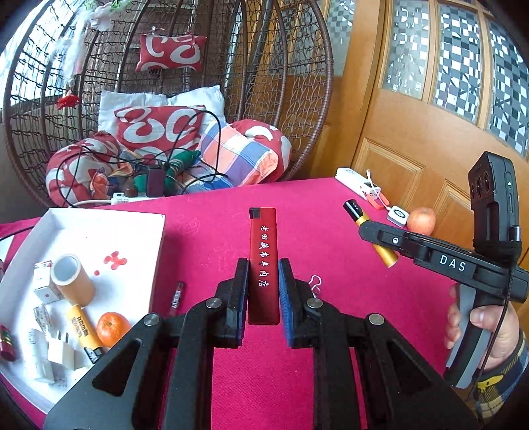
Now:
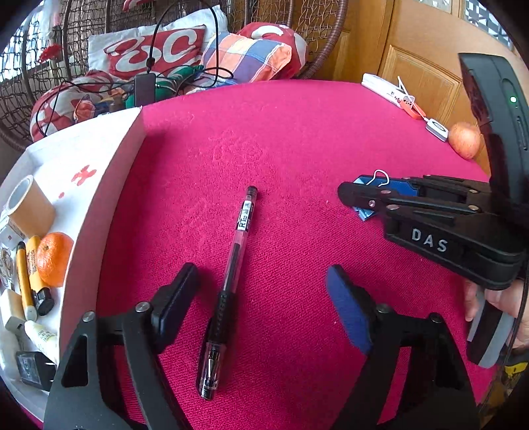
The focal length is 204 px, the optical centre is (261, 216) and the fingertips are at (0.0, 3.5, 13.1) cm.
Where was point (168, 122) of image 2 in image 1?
[179, 225]
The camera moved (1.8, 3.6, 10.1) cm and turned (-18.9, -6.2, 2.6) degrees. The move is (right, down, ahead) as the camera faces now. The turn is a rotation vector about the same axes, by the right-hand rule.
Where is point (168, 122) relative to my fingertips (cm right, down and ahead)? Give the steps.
Same point in image 1: (179, 225)
Lens distortion: too large to triangulate
Depth by eye ≈ 22.8 cm
Right of the camera ≈ -12.4 cm
Down from the camera ≈ -12.3 cm
From the fingertips = (right, down, depth) - fingertips = (-12.4, -12.3, 22.8) - (0.0, 3.5, 13.1) = (-12.4, -15.8, 9.7) cm
Would closing now pinch that exact spot? no
